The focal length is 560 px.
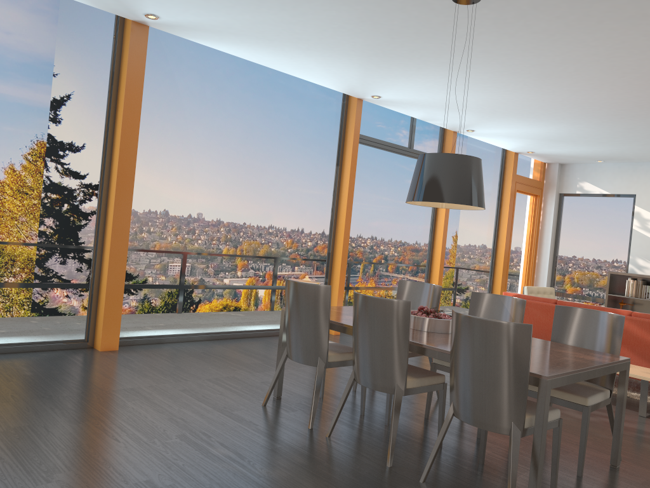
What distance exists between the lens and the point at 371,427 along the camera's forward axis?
394 cm

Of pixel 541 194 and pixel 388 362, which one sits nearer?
pixel 388 362

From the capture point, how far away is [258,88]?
6.58 metres

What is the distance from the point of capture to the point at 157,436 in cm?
340

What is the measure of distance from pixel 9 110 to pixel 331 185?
3.88m

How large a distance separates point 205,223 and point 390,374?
3454 mm

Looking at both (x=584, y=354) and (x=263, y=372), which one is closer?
(x=584, y=354)

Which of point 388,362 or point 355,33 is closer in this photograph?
point 388,362

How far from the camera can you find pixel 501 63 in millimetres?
5525

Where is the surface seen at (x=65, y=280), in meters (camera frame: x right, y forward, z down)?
(-2.43, 5.27, 0.39)

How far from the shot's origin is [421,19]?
182 inches

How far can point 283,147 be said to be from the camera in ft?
22.6

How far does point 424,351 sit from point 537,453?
0.84 metres

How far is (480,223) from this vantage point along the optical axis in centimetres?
1004

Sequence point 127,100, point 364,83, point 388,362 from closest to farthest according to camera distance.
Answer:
point 388,362, point 127,100, point 364,83

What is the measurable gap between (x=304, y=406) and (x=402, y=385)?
1.12 metres

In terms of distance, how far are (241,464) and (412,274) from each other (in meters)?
6.02

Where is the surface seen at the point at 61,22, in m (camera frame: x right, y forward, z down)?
(-2.38, 5.08, -1.95)

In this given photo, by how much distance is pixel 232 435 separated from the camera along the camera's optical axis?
353 centimetres

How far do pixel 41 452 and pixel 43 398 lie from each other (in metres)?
0.96

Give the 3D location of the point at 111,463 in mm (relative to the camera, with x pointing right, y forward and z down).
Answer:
(-1126, 2968, 1182)

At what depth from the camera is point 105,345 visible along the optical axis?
5372 mm

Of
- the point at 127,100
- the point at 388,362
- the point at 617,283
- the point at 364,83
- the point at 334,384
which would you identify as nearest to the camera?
the point at 388,362
